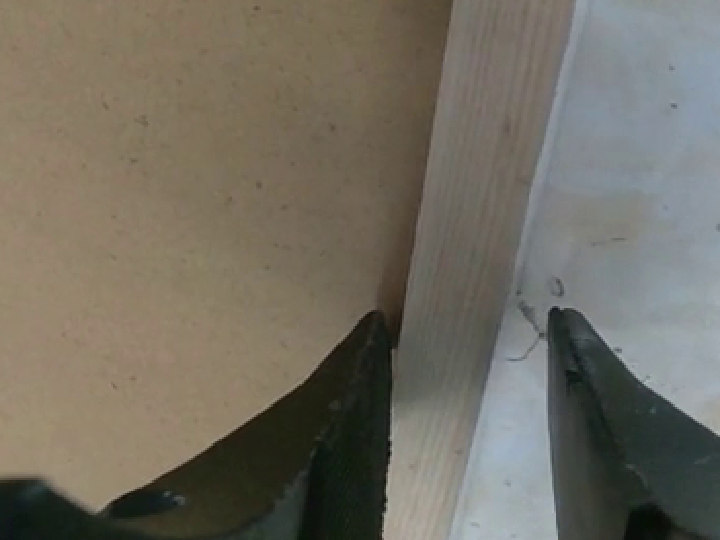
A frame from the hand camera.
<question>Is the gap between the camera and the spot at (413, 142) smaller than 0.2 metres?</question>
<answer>Yes.</answer>
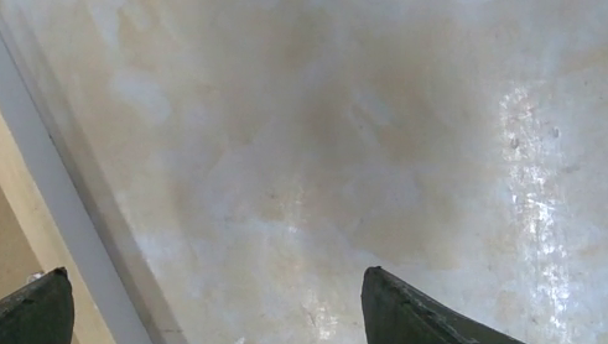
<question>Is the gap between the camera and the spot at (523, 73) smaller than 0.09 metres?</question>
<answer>No.</answer>
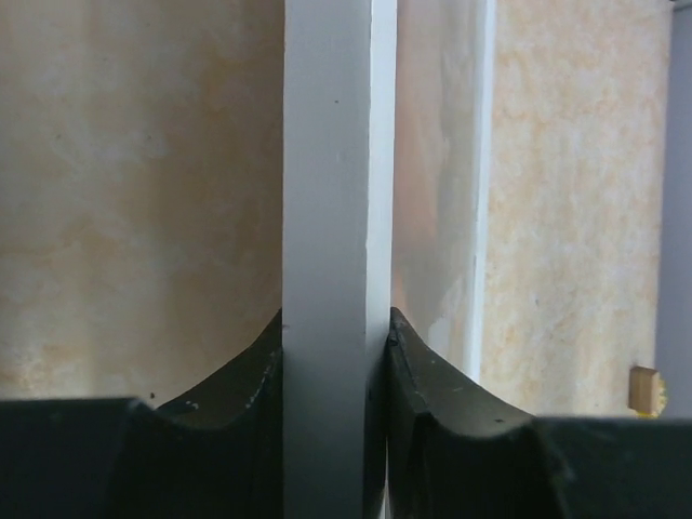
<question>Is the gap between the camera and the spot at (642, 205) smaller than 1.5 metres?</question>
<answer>Yes.</answer>
